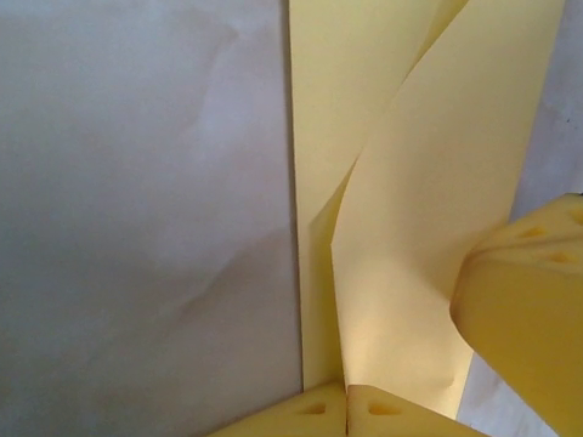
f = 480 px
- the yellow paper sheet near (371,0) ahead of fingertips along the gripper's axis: 21 mm
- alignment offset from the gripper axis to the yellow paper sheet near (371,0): 4 mm to the right, then 72 mm up
